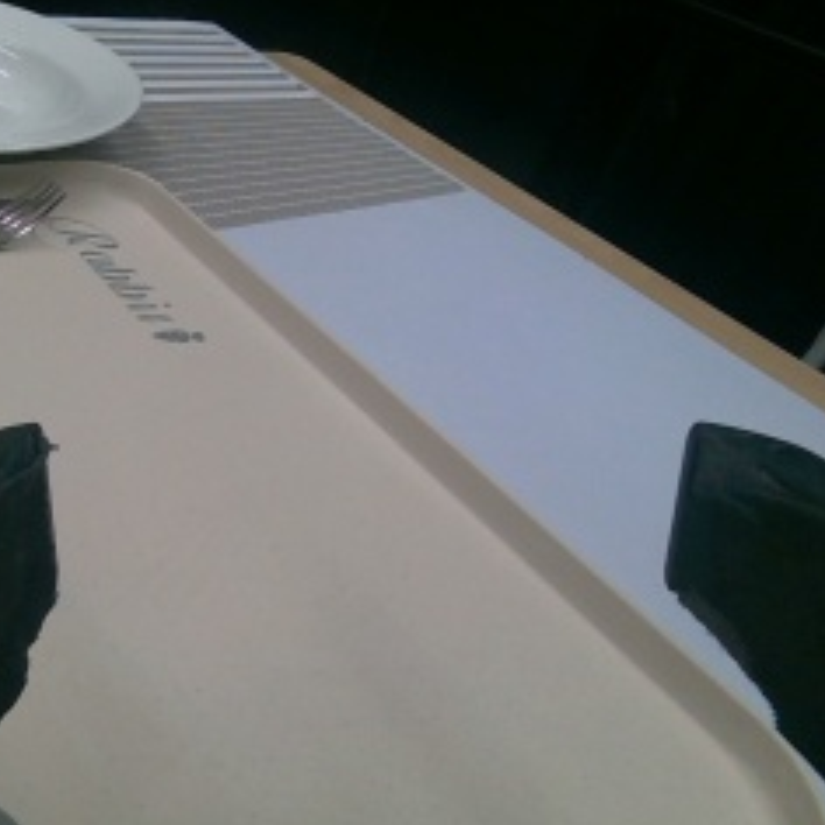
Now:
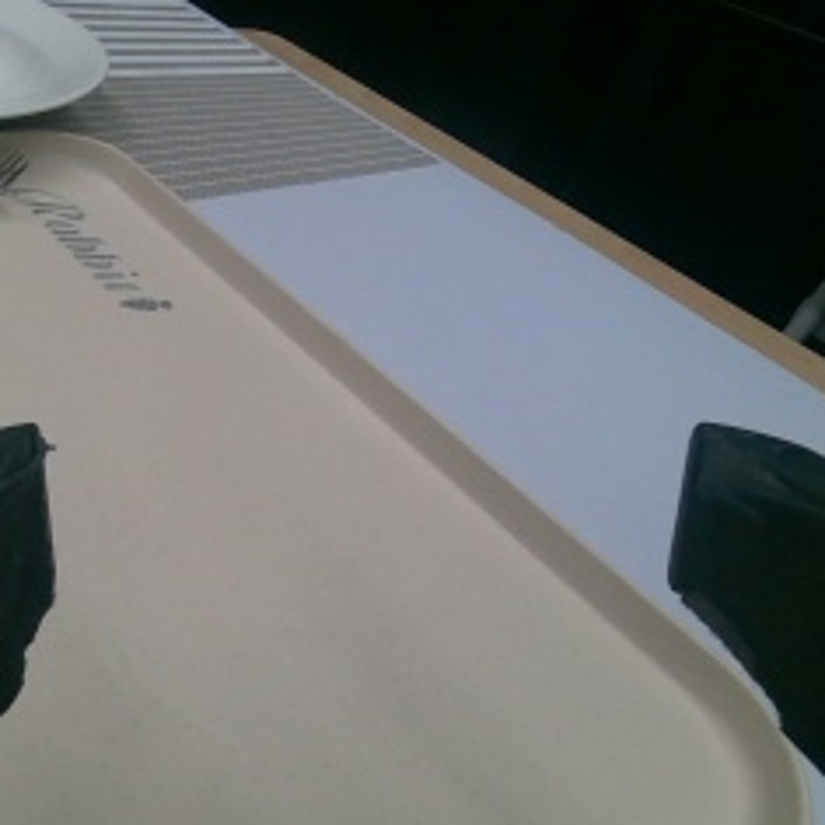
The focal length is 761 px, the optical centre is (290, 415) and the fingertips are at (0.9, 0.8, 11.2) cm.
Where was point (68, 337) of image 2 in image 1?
[101, 368]
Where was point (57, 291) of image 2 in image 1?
[91, 322]
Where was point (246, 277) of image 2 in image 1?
[275, 308]
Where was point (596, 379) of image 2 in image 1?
[613, 408]
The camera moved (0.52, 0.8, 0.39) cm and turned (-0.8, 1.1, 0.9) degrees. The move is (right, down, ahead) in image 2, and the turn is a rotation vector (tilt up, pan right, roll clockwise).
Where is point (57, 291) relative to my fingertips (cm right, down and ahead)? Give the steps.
Same point in image 1: (91, 322)
Lens distortion: small
Corrected for the turn = (91, 322) rotated by (0.8, -1.1, -0.9) degrees = (73, 314)
Parallax in y = 314 - 291 = 23 px
Pixels from centre = 314 - 415 = -101 px
Depth = (focal length * move down - pixels from centre * move ahead) / parallax = (761 * 0.8 - (-101) * 0.39) / 23 = (608.8 - (-39.39)) / 23 = 648.19 / 23 = 28.2 cm
Right of the camera = (x - centre x) * depth / focal length = (57 - 290) * 28.2 / 761 = -8.6 cm
Down from the camera = (y - centre y) * depth / focal length = (291 - 415) * 28.2 / 761 = -4.6 cm
Offset = (right, down, depth) - fingertips = (-8.6, -4.6, 28.2) - (0.9, 0.8, 11.2) = (-9.5, -5.4, 17.0) cm
Between the fingers? no
